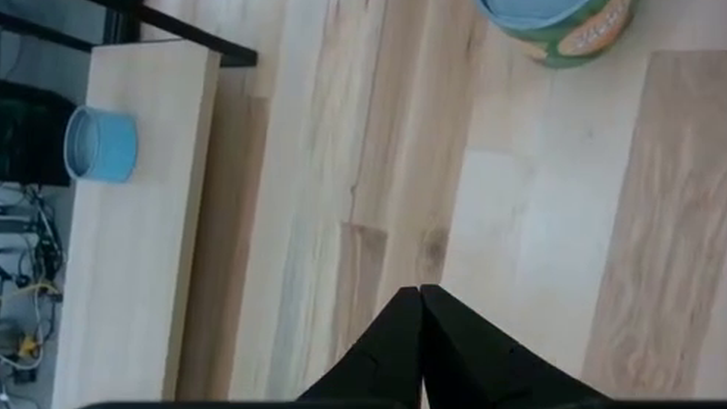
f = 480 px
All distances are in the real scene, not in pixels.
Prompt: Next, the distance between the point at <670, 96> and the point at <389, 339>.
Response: Straight-line distance, the point at <670, 96> to the point at <389, 339>: 216 mm.

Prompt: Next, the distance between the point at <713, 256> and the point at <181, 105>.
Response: Straight-line distance, the point at <713, 256> to the point at <181, 105>: 363 mm.

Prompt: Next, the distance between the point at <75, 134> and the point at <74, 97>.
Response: Straight-line distance, the point at <75, 134> to the point at <74, 97>: 2277 mm.

